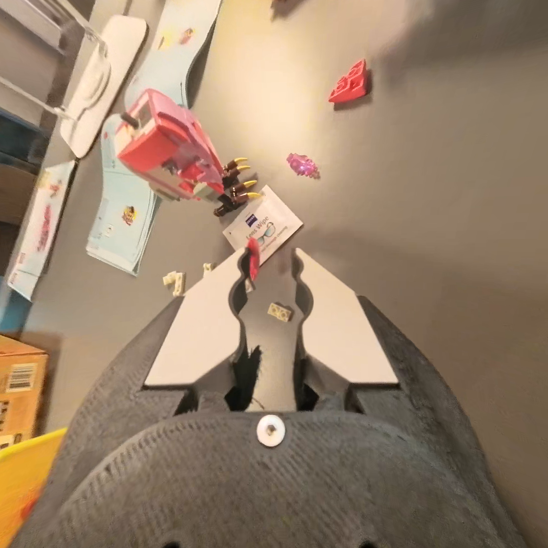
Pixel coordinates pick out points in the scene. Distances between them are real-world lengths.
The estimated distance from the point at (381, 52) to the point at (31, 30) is 173.3 inches.
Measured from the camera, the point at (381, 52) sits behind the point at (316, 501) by 4.7 inches.
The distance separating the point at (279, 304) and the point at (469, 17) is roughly 8.3 inches.
